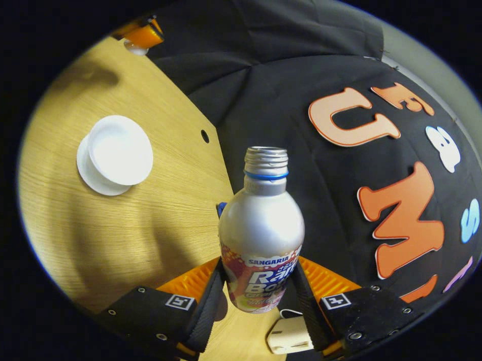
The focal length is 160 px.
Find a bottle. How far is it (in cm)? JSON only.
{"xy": [261, 238], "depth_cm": 8.6}
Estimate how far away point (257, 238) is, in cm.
8.6
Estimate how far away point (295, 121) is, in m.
0.496
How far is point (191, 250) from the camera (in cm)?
24.7
